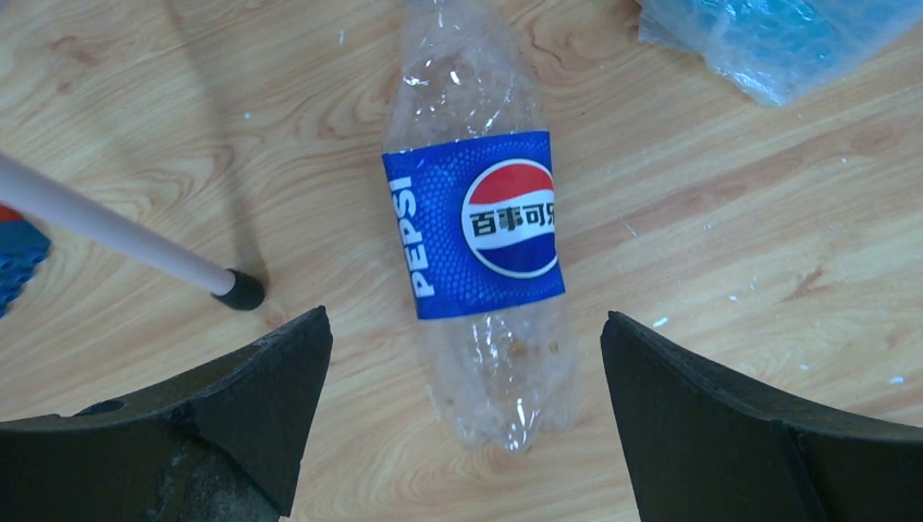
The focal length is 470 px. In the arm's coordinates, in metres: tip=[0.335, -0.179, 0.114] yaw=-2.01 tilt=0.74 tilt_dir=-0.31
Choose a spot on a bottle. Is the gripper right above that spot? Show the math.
Bottle: at (466, 158)
Going straight down, the gripper lands at: (479, 286)
Gap right in the picture: about -0.008 m
Gap up in the picture: about 0.054 m
Picture right, in the arm's axes = (cos(yaw), sin(yaw)) = (cos(-2.01), sin(-2.01)) = (-0.425, -0.905)
Picture up, in the arm's axes = (-sin(yaw), cos(yaw)) = (0.905, -0.425)
Move = gap right * picture right + gap up * picture up = -0.008 * (-0.425, -0.905) + 0.054 * (0.905, -0.425) = (0.052, -0.016) m
Goal = tip + move = (0.335, -0.179) + (0.052, -0.016) = (0.387, -0.195) m
Distance to move = sqrt(0.052^2 + (-0.016)^2) = 0.054 m
Lined up (within 0.02 m)? 0.054 >= 0.02, so no
